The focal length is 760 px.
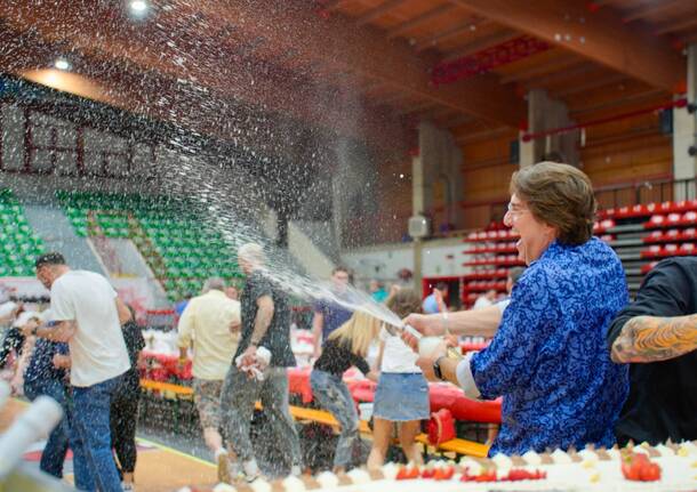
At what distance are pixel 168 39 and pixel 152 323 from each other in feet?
18.4

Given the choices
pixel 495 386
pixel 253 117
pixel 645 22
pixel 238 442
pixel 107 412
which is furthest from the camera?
pixel 253 117

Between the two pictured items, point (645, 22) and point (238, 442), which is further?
point (645, 22)

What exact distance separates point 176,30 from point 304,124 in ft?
13.5

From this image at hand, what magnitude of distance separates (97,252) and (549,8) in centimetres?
1191

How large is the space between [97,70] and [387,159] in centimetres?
737

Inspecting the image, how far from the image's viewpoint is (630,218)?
13938mm

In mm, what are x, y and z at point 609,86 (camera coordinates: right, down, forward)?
(5526, -3386, 16156)

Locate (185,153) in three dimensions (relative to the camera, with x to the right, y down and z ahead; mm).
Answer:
(-4552, -2588, 21344)

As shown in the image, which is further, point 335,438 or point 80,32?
point 80,32

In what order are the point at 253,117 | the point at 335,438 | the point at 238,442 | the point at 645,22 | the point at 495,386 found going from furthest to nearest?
1. the point at 253,117
2. the point at 645,22
3. the point at 335,438
4. the point at 238,442
5. the point at 495,386

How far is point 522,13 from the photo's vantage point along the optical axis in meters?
10.7

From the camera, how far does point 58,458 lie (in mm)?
4664

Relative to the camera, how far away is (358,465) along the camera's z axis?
235 inches

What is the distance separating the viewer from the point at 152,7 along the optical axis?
14609mm

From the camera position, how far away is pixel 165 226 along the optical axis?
19438mm

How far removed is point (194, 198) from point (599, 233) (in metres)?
13.1

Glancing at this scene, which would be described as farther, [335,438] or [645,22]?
[645,22]

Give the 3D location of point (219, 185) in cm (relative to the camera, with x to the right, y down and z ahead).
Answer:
(-360, -169, 2136)

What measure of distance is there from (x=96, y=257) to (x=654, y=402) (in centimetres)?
1748

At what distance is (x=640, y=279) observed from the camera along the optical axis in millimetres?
13453

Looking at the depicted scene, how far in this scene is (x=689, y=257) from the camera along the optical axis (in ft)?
6.56

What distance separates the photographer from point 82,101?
58.7ft
